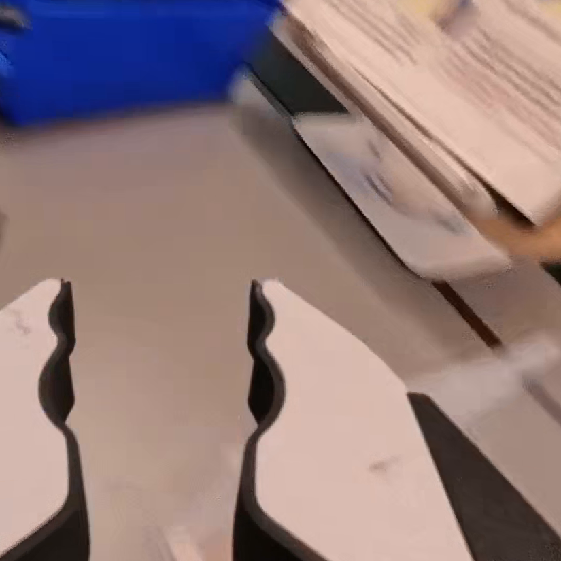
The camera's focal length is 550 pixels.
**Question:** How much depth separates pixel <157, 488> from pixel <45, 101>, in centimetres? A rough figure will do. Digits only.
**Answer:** 14

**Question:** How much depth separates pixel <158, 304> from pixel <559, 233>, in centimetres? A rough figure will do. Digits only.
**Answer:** 7

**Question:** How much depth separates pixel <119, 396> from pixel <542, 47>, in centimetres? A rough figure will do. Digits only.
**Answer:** 15

